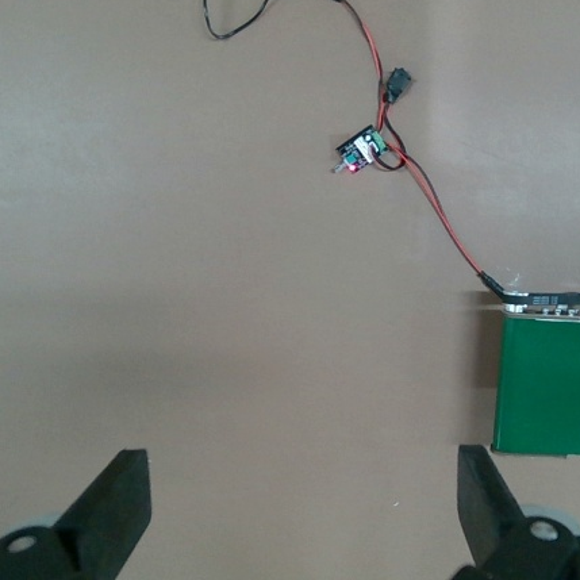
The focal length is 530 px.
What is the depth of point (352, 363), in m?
0.628
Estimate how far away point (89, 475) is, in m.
0.629
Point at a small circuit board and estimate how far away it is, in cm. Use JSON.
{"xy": [357, 153], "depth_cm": 59.7}
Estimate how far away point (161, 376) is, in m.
0.622
